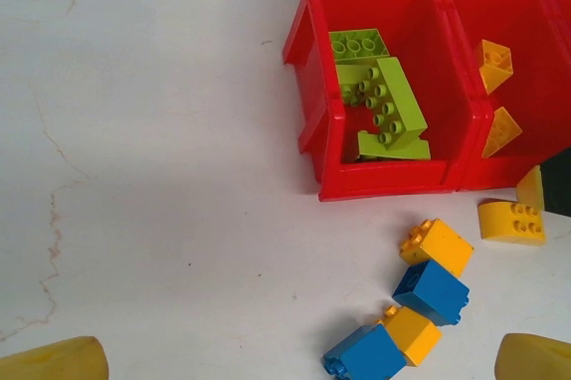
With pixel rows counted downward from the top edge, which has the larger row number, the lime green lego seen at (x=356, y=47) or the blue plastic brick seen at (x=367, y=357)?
The blue plastic brick.
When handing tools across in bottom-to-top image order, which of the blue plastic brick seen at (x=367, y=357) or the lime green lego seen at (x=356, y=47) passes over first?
The blue plastic brick.
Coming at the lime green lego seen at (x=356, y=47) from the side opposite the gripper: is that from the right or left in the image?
Right.
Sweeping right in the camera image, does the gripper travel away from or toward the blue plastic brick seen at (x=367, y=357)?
Toward.
